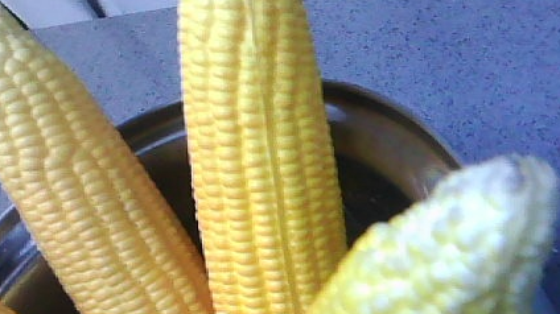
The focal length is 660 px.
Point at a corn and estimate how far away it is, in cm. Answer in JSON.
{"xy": [259, 144], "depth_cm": 19.5}
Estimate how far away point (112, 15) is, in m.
0.674
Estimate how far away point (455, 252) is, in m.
0.108
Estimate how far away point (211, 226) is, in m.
0.209
